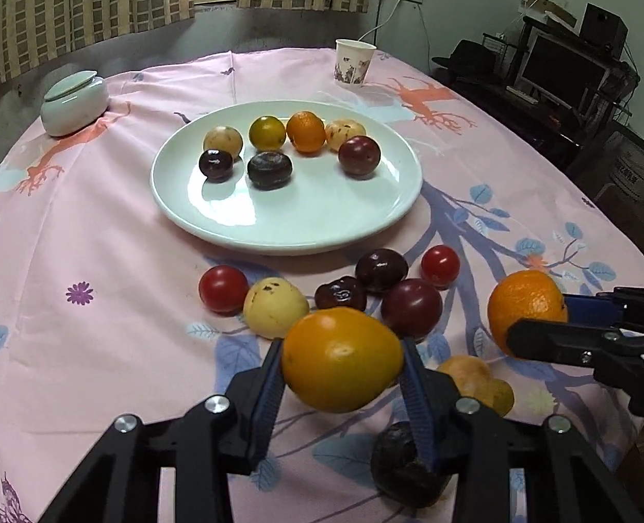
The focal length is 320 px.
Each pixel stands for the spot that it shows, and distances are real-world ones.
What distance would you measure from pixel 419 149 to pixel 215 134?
244 millimetres

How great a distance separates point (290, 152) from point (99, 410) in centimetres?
29.8

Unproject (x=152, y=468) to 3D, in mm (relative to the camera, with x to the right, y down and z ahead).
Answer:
(-45, 53, 61)

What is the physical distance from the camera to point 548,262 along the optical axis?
10.03 inches

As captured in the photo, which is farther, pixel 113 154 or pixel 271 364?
pixel 113 154

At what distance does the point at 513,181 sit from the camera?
34.4 centimetres

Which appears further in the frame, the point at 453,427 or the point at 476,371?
the point at 476,371

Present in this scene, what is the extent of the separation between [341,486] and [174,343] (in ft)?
0.43

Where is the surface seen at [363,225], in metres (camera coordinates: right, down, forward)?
(0.035, -0.030, 0.261)

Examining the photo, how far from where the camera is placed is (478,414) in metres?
0.07

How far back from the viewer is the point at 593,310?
12.5 cm

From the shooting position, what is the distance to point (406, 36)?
3.589 ft

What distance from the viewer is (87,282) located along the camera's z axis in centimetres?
20.6

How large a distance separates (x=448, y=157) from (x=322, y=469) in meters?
0.36

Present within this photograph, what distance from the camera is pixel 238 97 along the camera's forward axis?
0.45m

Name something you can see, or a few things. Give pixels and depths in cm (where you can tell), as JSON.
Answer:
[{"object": "yellow-orange fruit", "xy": [342, 360], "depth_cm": 9.5}, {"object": "dark plum", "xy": [409, 463], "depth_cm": 12.8}, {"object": "white plate", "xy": [290, 226], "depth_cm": 25.5}, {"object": "pale lidded jar", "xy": [75, 102]}, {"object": "paper cup", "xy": [353, 62], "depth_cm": 46.6}]

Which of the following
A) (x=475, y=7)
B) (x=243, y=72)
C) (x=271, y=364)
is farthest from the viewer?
(x=475, y=7)

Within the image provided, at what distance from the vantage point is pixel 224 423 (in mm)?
71
